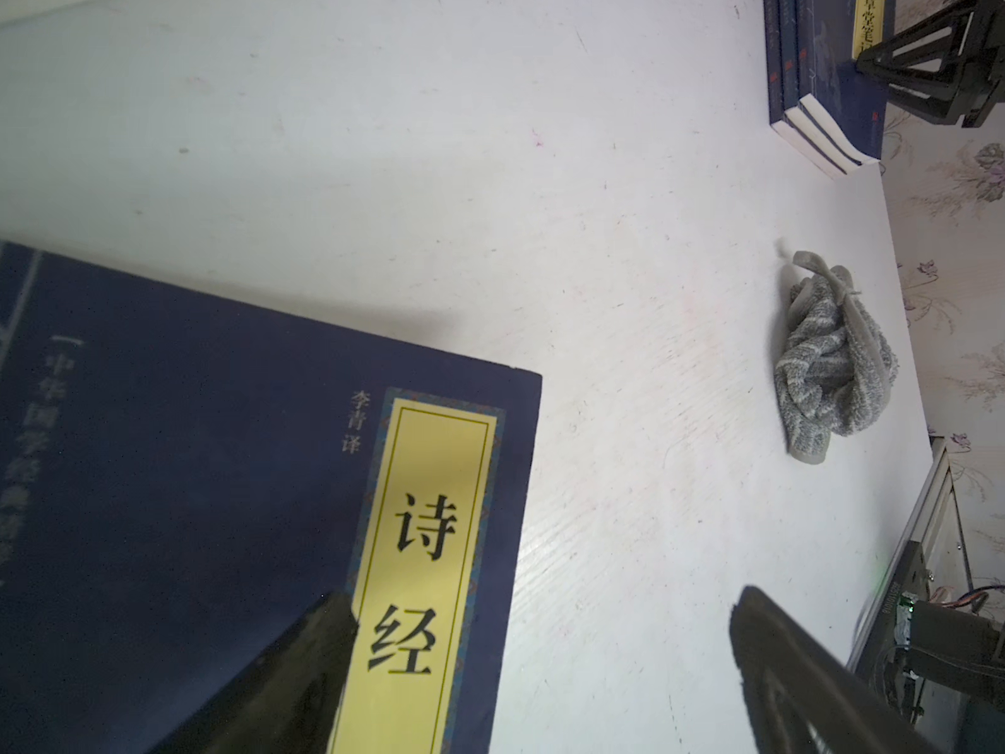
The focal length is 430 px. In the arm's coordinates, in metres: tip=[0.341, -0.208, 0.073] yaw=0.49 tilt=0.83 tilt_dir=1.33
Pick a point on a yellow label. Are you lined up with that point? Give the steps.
Yellow label: pixel (420, 544)
Spot straight below the gripper: (472, 565)
Error right in the image ~ -0.014 m
Error up in the image ~ 0.008 m
Image right, in the arm's axes = (cos(yaw), sin(yaw)) = (cos(0.49), sin(0.49)) = (0.882, 0.471)
Image up, in the arm's axes = (-sin(yaw), cos(yaw)) = (-0.471, 0.882)
Move = error right * image right + error up * image up = -0.014 * (0.882, 0.471) + 0.008 * (-0.471, 0.882) = (-0.016, 0.000) m
New position = tip + move = (0.341, -0.208) + (-0.016, 0.000) = (0.325, -0.208) m
Distance to move = sqrt((-0.016)**2 + 0.000**2) = 0.016 m
Lined up (within 0.02 m)? 0.016 < 0.02, so yes
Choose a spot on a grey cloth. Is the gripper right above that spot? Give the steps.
Grey cloth: pixel (837, 368)
Spot straight below the gripper: (472, 565)
Error right in the image ~ 0.281 m
Error up in the image ~ 0.074 m
Image right, in the arm's axes = (cos(yaw), sin(yaw)) = (cos(0.49), sin(0.49)) = (0.882, 0.471)
Image up, in the arm's axes = (-sin(yaw), cos(yaw)) = (-0.471, 0.882)
Move = error right * image right + error up * image up = 0.281 * (0.882, 0.471) + 0.074 * (-0.471, 0.882) = (0.213, 0.198) m
New position = tip + move = (0.341, -0.208) + (0.213, 0.198) = (0.554, -0.010) m
Distance to move = sqrt(0.213**2 + 0.198**2) = 0.291 m
Lined up (within 0.02 m)? 0.291 >= 0.02, so no
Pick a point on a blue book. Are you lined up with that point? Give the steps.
Blue book: pixel (201, 455)
Spot straight below the gripper: (472, 565)
Error right in the image ~ -0.065 m
Error up in the image ~ 0.033 m
Image right, in the arm's axes = (cos(yaw), sin(yaw)) = (cos(0.49), sin(0.49)) = (0.882, 0.471)
Image up, in the arm's axes = (-sin(yaw), cos(yaw)) = (-0.471, 0.882)
Move = error right * image right + error up * image up = -0.065 * (0.882, 0.471) + 0.033 * (-0.471, 0.882) = (-0.073, -0.002) m
New position = tip + move = (0.341, -0.208) + (-0.073, -0.002) = (0.268, -0.210) m
Distance to move = sqrt((-0.073)**2 + (-0.002)**2) = 0.073 m
Lined up (within 0.02 m)? 0.073 >= 0.02, so no
